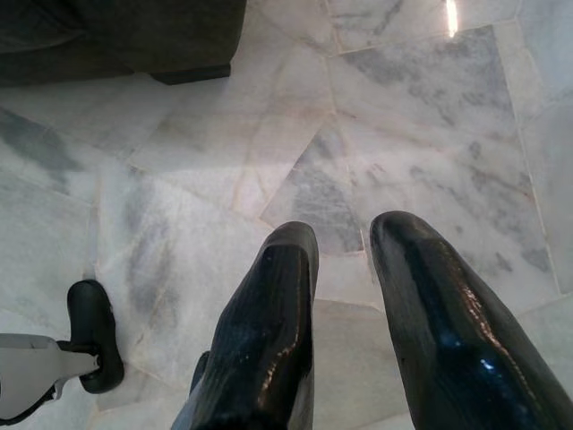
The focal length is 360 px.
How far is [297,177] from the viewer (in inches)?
26.18

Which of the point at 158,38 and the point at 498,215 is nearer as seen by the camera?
the point at 158,38

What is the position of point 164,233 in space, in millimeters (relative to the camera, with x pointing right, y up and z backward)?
(-215, -42, -655)

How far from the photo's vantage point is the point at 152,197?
2.164 feet

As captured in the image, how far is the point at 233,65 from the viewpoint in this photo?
0.676 metres

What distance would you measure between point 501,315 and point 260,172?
61.5cm

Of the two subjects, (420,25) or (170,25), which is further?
(420,25)

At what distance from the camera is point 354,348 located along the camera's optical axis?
2.107ft

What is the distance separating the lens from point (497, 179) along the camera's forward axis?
2.193 feet

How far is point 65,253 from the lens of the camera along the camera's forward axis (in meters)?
0.652

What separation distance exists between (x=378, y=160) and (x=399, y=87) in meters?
0.146

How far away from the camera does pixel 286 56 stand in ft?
2.220

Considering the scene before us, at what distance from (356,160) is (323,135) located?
76 mm

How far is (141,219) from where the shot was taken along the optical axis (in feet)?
2.155

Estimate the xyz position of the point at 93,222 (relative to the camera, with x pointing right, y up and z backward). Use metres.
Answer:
(-0.343, -0.023, -0.656)

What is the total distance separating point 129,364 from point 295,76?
0.599 metres

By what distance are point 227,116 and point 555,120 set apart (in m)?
0.613

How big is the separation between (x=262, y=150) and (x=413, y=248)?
0.608 meters

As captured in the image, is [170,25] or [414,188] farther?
[414,188]

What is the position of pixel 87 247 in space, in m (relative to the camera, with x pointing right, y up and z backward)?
(-0.353, -0.068, -0.653)

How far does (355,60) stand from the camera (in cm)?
68.0
